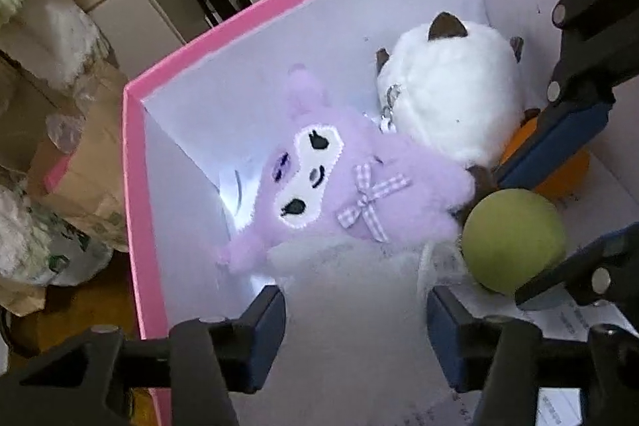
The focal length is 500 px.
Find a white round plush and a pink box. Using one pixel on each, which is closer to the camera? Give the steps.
White round plush: pixel (457, 97), depth ≈ 21.8 cm
Pink box: pixel (204, 112), depth ≈ 25.8 cm
Depths: 21.8 < 25.8
Closer to the camera: white round plush
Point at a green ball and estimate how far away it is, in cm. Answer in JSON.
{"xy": [512, 234], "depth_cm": 15.9}
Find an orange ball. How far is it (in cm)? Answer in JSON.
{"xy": [568, 183], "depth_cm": 22.1}
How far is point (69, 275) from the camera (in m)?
0.970
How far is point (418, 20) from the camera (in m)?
0.262
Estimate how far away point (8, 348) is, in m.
1.058
